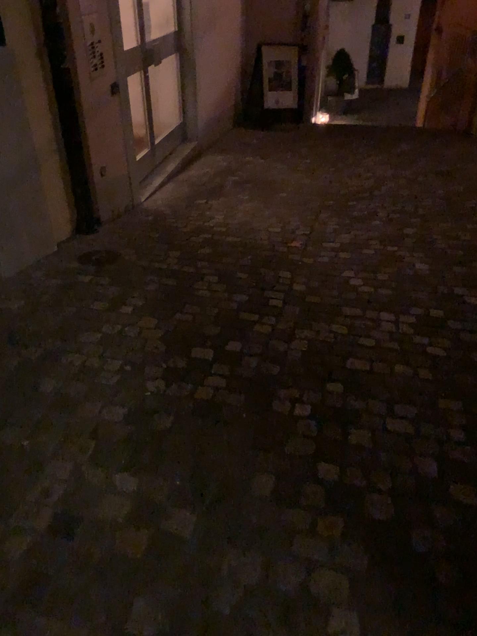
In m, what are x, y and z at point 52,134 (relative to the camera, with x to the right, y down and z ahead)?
(-1.12, -1.07, 3.17)

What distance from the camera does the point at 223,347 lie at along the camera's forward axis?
7.65ft

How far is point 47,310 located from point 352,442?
1590 millimetres

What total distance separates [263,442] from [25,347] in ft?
3.68

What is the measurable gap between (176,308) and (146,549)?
143 cm

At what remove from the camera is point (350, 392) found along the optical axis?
2076mm

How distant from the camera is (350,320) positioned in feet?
8.60

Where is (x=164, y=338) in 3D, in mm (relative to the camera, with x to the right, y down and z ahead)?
(-334, 122, 2379)

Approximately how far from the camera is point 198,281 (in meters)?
2.99

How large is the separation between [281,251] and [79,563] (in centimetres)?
251

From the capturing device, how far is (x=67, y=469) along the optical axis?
1.62 m

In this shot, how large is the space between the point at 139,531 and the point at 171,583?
0.58 feet

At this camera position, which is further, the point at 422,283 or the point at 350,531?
the point at 422,283

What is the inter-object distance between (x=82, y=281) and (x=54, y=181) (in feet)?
2.53

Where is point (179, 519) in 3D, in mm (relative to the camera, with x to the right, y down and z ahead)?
(-166, 590, 1483)

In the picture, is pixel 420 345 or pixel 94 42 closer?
pixel 420 345

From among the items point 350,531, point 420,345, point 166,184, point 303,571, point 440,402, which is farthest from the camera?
point 166,184

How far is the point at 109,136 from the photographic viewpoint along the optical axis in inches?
146

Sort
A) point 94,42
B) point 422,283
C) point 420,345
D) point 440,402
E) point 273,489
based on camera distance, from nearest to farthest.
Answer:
point 273,489, point 440,402, point 420,345, point 422,283, point 94,42

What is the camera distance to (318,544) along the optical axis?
143cm

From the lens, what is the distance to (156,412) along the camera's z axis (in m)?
1.89

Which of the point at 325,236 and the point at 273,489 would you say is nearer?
the point at 273,489

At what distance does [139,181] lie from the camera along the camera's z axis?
4.45m
